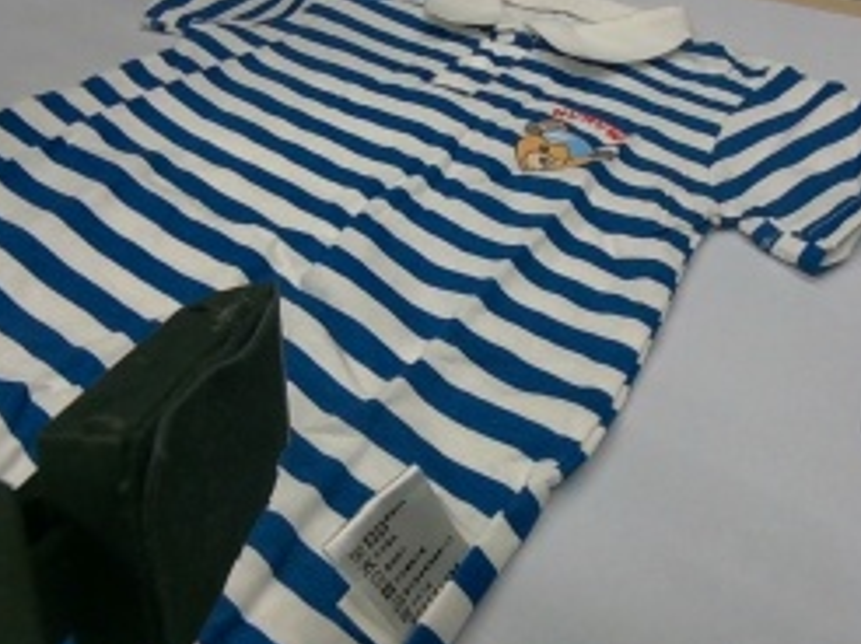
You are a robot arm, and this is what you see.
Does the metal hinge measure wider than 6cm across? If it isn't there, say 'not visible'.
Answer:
not visible
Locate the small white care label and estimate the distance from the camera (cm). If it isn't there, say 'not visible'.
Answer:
(400, 551), 15cm
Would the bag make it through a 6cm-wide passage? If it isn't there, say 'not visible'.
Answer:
not visible
